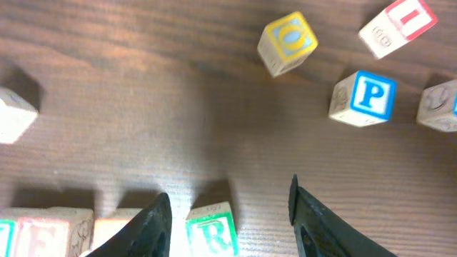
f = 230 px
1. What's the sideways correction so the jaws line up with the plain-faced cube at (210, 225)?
To be in line with the plain-faced cube at (210, 225), the fingertips should slide 0.4 inches left.
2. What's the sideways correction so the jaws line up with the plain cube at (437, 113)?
To be in line with the plain cube at (437, 113), the fingertips should slide 6.2 inches right.
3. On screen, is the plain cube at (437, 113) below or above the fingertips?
The plain cube at (437, 113) appears above the fingertips in the image.
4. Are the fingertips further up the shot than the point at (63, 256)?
Yes.
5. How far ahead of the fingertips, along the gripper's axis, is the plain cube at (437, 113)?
The along-axis distance from the fingertips to the plain cube at (437, 113) works out to 3.6 inches.
